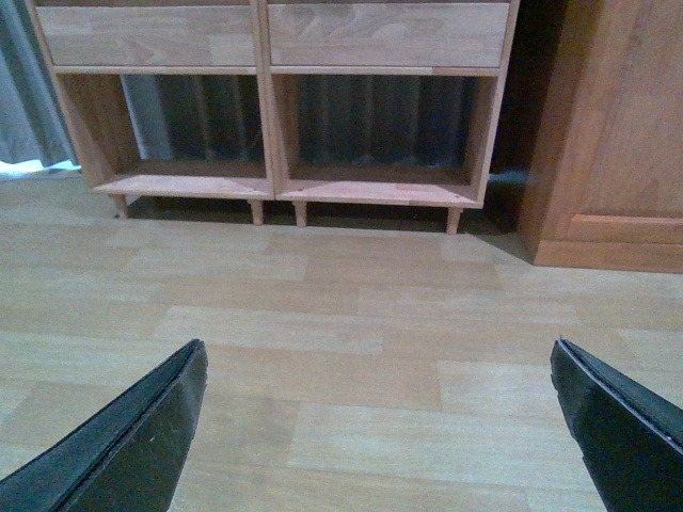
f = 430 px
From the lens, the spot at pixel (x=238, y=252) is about 114 cm away.
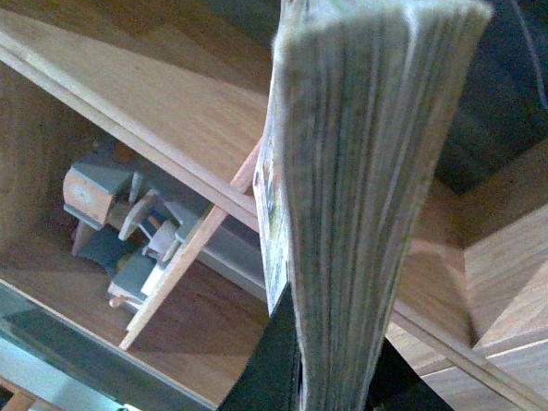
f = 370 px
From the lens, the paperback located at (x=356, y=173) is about 6 cm away.
